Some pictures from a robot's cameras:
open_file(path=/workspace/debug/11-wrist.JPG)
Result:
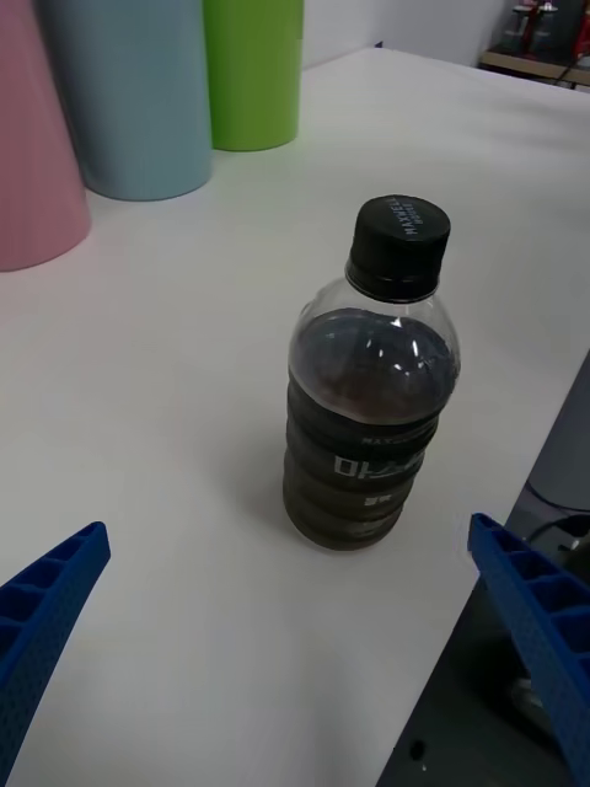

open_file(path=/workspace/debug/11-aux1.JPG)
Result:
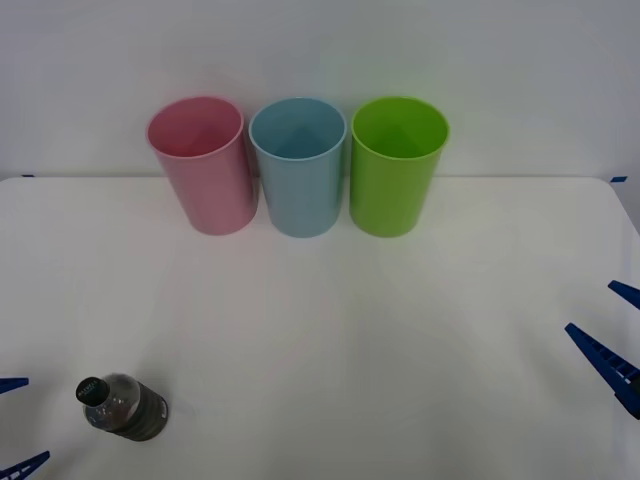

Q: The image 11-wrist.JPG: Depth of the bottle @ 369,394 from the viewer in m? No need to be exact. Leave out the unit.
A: 0.18
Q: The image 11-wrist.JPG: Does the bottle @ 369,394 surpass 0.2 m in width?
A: No.
